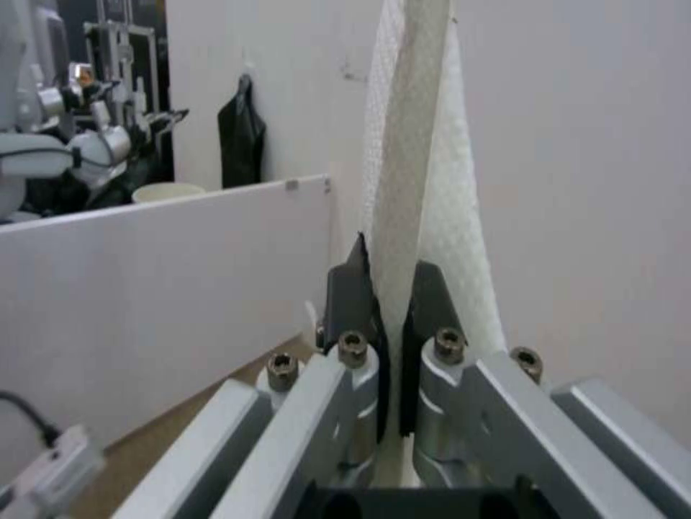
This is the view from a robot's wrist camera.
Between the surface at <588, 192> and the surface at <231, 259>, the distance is 0.81 metres.
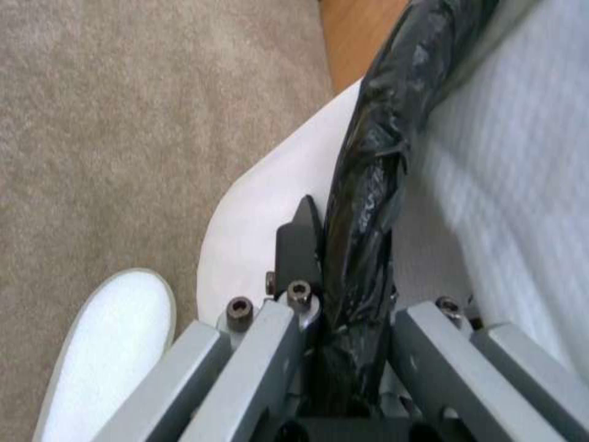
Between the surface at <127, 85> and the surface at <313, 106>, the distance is 0.42 metres.
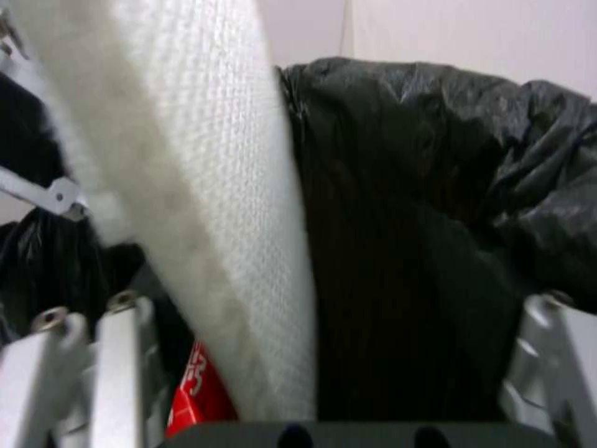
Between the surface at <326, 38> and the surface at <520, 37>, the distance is 0.54 metres.
